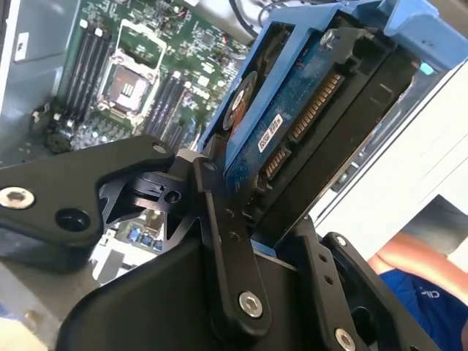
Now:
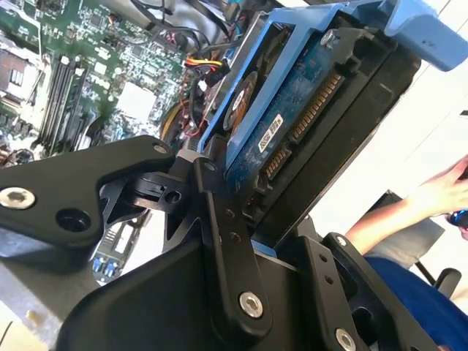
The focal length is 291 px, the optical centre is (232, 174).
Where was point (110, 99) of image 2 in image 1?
[208, 108]
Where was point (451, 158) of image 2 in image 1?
out of view
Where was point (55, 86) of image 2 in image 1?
[159, 97]
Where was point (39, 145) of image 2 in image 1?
hidden
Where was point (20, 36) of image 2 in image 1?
[137, 53]
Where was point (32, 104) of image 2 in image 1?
[137, 113]
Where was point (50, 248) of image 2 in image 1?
on the gripper
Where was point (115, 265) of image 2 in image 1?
hidden
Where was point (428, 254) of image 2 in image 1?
[455, 252]
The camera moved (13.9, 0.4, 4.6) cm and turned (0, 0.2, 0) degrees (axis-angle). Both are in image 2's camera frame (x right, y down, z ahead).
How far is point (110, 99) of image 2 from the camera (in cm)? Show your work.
Same point in image 1: (208, 108)
Lens distortion: small
Corrected for the turn = (208, 108) rotated by (0, -0.2, 0) degrees = (207, 108)
Disparity in x = 207 − 110 = 97 px
Pixels from centre = 207 − 232 = -25 px
Depth = (focal length × move right − pixels from centre × move ahead) ÷ disparity = (291 × 13.9 − (-25) × 4.6) ÷ 97 = (4044.9 − (-115)) ÷ 97 = 4159.9 ÷ 97 = 42.9 cm
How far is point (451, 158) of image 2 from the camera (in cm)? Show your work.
Same point in image 1: out of view, so can't triangulate
Depth ≈ 57.9 cm
